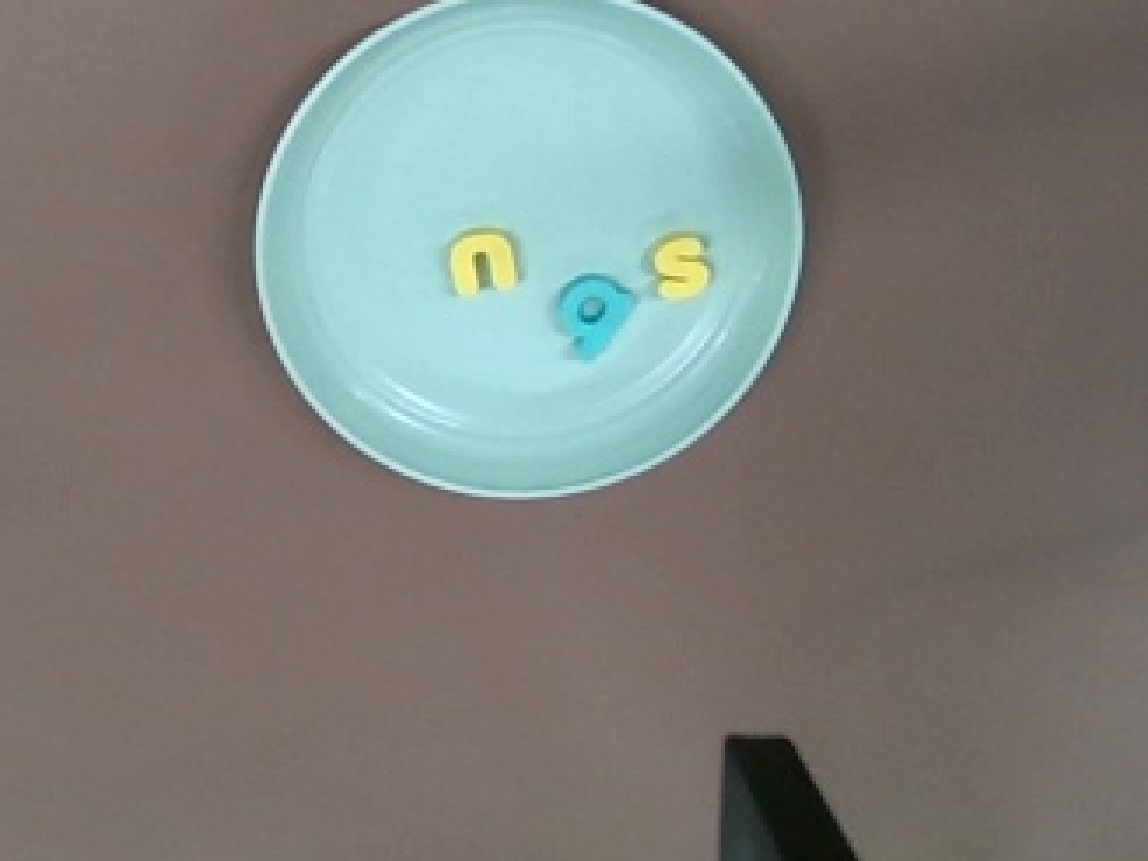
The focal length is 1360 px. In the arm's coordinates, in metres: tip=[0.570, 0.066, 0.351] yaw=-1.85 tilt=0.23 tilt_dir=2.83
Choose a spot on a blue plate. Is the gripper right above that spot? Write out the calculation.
Blue plate: at (551, 117)
Going straight down, the gripper lands at: (389, 113)
Error right in the image ≈ 0.059 m
Error up in the image ≈ -0.003 m
Image right, in the arm's axes = (cos(yaw), sin(yaw)) = (cos(-1.85), sin(-1.85)) = (-0.276, -0.961)
Image up, in the arm's axes = (-sin(yaw), cos(yaw)) = (0.961, -0.276)
Move = error right · image right + error up · image up = 0.059 · (-0.276, -0.961) + (-0.003) · (0.961, -0.276) = (-0.019, -0.056) m
New position = tip + move = (0.570, 0.066) + (-0.019, -0.056) = (0.551, 0.010) m
Distance to move = √((-0.019)² + (-0.056)²) = 0.059 m
Lined up (within 0.02 m)? 0.059 ≥ 0.02, so no
